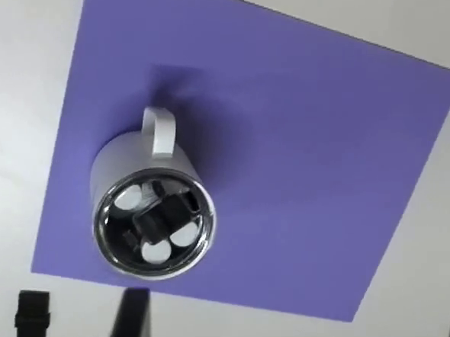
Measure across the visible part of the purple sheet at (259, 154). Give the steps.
True size ≈ 32.6 cm
Opposite edges: (61, 115), (414, 185)
Apparent size = √((414 − 61)² + (185 − 115)²) = 360 px
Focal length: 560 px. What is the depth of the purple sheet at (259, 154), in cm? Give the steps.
Depth = focal length × true size ÷ apparent size = 560 × 32.6 ÷ 360 = 50.7 cm
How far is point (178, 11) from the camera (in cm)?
41.9
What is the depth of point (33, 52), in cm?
41.2
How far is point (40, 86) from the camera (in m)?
0.423
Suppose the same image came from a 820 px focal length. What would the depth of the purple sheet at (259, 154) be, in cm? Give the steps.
Depth = focal length × true size ÷ apparent size = 820 × 32.6 ÷ 360 = 74.3 cm
